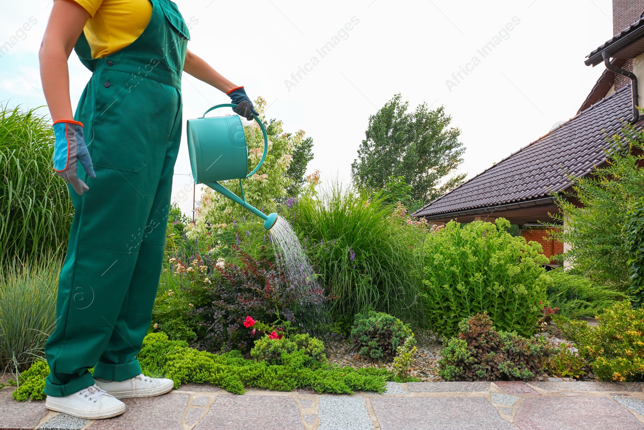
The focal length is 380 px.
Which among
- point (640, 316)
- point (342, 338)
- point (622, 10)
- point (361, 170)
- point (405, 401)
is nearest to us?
point (405, 401)

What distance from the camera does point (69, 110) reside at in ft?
4.77

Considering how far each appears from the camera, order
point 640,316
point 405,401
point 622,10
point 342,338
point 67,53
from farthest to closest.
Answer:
point 622,10, point 342,338, point 640,316, point 405,401, point 67,53

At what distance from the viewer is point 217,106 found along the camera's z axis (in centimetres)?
213

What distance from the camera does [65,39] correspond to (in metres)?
1.48

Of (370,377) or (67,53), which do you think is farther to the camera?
(370,377)

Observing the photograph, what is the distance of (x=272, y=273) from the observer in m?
2.71

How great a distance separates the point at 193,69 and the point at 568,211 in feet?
16.1

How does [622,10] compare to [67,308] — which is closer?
[67,308]

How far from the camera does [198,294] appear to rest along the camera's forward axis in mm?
2824

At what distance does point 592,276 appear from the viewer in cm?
450

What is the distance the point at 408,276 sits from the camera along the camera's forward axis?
311 centimetres

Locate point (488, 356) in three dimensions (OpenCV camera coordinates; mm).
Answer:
(972, 823, 2225)

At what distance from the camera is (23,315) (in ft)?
6.99

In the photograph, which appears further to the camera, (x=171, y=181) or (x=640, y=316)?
(x=640, y=316)

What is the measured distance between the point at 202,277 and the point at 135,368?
110cm

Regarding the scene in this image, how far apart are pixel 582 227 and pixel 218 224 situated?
561 cm

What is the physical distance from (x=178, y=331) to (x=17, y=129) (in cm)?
277

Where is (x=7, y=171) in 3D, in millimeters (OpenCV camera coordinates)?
(-2697, -377, 3279)

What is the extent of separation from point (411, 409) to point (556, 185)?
6.38 meters

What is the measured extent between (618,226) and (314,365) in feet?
12.5

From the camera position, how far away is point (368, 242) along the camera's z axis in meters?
3.18

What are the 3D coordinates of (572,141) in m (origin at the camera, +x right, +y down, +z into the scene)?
(5.89, -1.73, 8.97)
